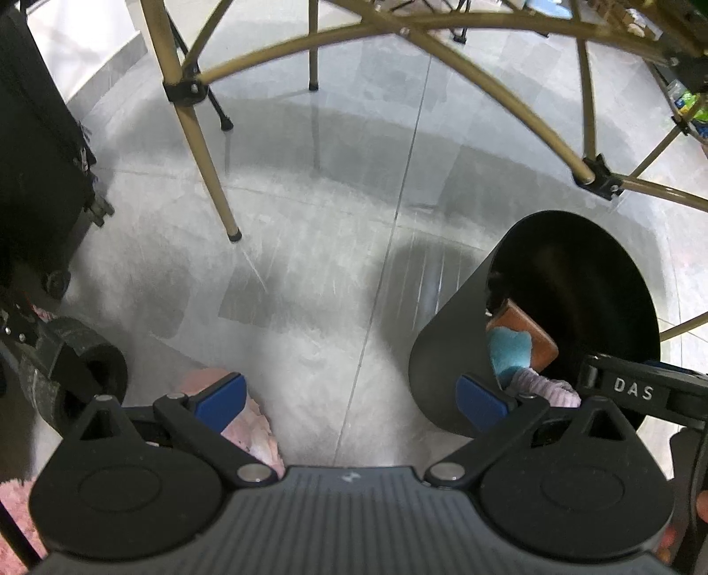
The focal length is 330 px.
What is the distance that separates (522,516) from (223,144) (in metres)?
0.708

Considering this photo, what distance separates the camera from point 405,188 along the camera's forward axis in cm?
56.9

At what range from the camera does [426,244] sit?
0.534 metres

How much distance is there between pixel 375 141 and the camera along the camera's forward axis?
23.80 inches

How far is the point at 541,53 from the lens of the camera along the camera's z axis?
2.826 ft

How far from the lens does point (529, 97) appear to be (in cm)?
72.4

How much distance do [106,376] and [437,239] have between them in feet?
1.870

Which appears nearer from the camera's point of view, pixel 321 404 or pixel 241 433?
pixel 241 433

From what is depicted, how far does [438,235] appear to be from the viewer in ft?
1.779

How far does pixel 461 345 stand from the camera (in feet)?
0.810

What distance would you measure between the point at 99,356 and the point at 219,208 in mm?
269

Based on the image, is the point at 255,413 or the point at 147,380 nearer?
the point at 255,413

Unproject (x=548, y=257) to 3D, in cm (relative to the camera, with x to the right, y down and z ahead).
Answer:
(21.0, -4.3, 31.0)

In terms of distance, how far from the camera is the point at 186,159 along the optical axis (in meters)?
0.569

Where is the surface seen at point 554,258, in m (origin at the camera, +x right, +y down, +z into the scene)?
(0.217, -0.041, 0.308)

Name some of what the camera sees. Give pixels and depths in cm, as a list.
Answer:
- floor [310,266]: 50.9 cm

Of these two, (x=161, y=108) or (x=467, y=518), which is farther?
(x=161, y=108)

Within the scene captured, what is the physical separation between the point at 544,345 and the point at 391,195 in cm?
35.7
